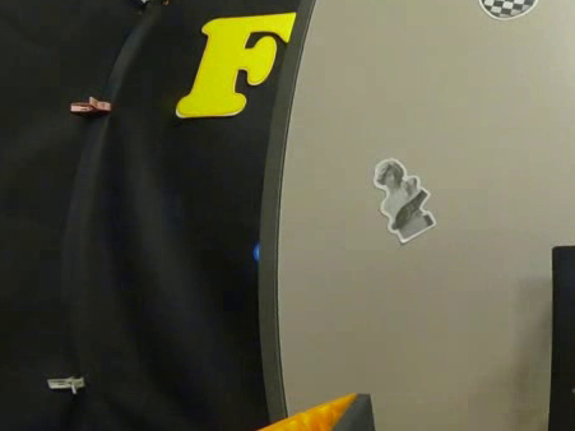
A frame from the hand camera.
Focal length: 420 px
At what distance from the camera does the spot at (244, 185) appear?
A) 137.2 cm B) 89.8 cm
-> B
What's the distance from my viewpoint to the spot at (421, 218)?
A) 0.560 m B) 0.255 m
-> B
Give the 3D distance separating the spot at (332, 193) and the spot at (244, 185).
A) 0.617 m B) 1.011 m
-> A
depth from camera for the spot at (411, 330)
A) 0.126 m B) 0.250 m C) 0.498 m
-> B
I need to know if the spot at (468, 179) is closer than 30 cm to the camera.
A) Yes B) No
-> A
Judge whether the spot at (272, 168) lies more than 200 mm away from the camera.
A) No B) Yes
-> B
